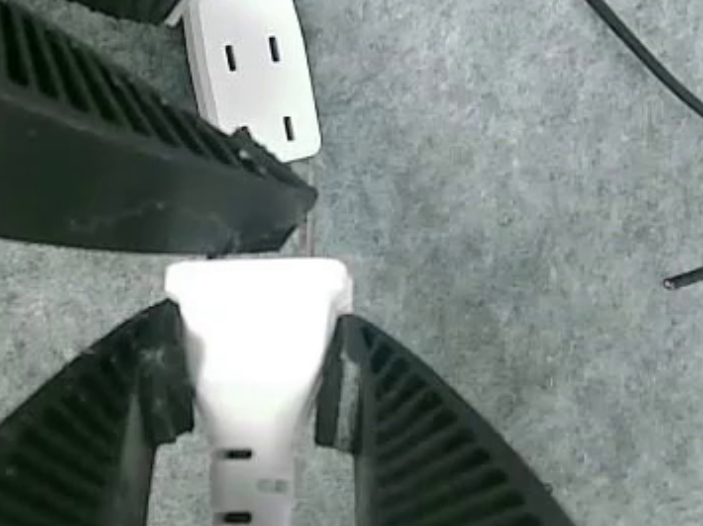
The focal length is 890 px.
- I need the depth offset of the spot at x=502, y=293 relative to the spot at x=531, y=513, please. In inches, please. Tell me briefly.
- 7.9 inches more distance.
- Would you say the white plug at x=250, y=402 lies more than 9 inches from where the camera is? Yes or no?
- no
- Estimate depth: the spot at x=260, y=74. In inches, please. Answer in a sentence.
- The camera is 9.3 inches from the spot at x=260, y=74.
